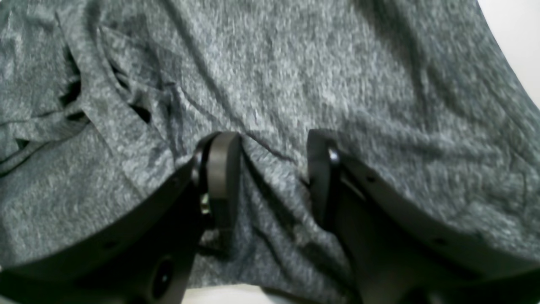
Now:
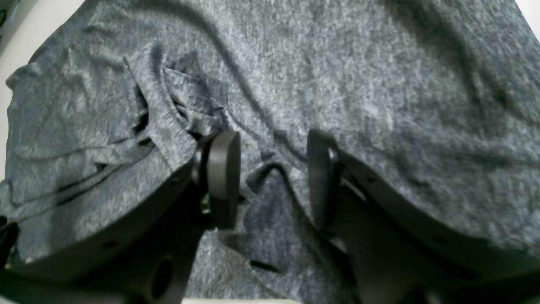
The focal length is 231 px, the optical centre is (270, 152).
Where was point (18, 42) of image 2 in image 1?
out of view
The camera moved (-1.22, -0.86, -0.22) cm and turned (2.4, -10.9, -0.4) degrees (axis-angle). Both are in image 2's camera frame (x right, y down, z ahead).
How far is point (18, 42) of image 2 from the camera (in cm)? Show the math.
Match in image 1: out of view, so can't triangulate
Depth by eye ≈ 43.8 cm
